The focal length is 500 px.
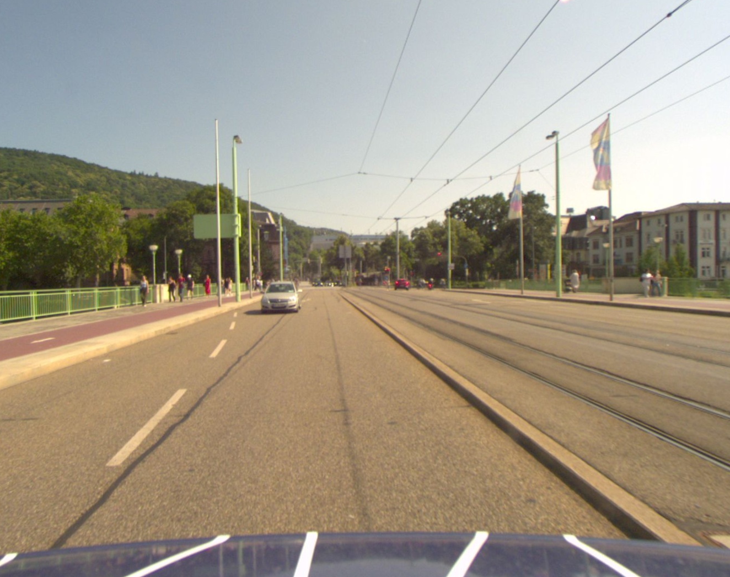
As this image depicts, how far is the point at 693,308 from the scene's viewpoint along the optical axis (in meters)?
23.0

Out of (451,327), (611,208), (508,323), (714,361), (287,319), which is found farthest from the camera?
(611,208)

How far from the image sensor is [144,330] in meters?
14.5

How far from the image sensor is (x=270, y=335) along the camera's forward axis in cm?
1469

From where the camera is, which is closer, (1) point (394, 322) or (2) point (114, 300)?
(1) point (394, 322)

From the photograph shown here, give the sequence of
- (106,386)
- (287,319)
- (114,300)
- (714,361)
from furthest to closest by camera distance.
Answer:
1. (114,300)
2. (287,319)
3. (714,361)
4. (106,386)

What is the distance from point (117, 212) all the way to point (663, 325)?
72.5m

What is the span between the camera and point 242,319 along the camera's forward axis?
811 inches

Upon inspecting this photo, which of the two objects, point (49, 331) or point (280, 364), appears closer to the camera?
point (280, 364)

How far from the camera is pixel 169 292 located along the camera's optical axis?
108 feet

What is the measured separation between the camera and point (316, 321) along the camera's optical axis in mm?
18606

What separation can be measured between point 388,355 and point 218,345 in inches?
188

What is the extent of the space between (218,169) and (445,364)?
67.6ft

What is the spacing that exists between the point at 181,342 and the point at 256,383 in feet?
20.9

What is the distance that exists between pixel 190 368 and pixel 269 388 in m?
2.60

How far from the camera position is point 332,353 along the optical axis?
11.0 m

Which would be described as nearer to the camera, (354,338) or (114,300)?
(354,338)

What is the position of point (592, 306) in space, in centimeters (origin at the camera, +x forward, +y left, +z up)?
(2750, -1157, -95)

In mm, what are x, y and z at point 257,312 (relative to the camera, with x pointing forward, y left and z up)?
(24760, 5534, -1209)

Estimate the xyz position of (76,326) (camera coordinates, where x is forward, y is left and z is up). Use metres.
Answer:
(15.43, 9.46, -1.26)

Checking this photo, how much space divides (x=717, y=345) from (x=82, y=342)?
1450cm

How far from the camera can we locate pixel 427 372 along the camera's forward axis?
8420mm

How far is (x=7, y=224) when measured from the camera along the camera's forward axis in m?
66.5
